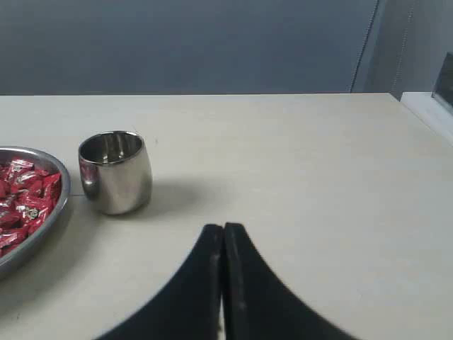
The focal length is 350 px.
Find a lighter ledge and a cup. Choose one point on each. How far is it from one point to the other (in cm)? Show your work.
Lighter ledge: at (432, 112), depth ≈ 60.6 cm
Cup: at (115, 173), depth ≈ 34.5 cm
Gap across the image ≈ 47.2 cm
Depth gap = 60.6 - 34.5 = 26.1 cm
Straight-line distance = √(gap across the image² + depth gap²) = √(47.2² + 26.1²) = 53.9 cm
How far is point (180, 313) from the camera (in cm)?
6.7
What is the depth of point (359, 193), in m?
0.43
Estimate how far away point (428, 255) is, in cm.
35.2
